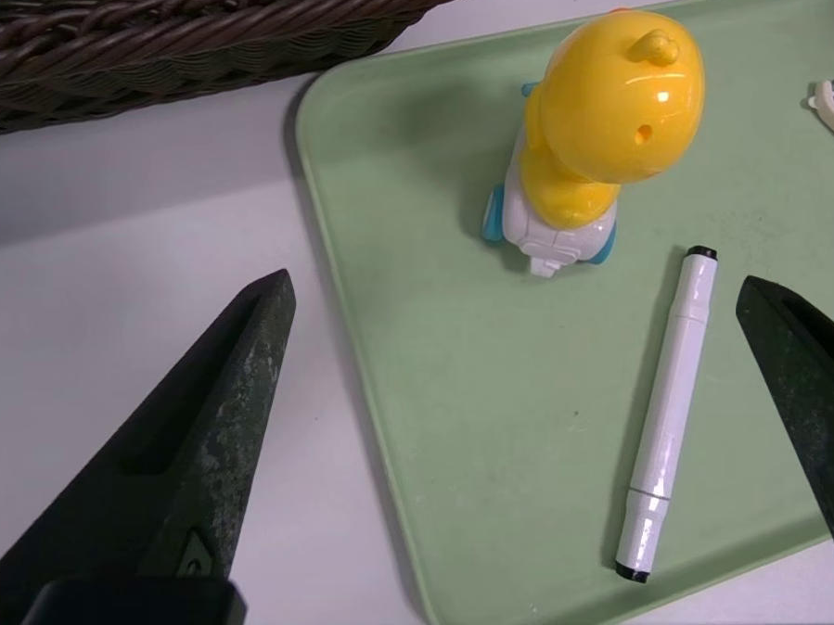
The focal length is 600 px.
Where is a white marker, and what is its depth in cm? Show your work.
Location: (656, 466)
Endpoints: (630, 578), (706, 247)
Size in pixels = sqrt((706 - 630)**2 + (578 - 247)**2) = 340 px
Real size ~ 15.2 cm
Distance from the camera = focal length * real size / size in pixels = 600 * 15.2 / 340 = 26.8 cm
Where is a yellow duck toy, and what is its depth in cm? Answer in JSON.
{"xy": [614, 103], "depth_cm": 17.8}
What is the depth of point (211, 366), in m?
0.09
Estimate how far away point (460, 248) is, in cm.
27.8
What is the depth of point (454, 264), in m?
0.28
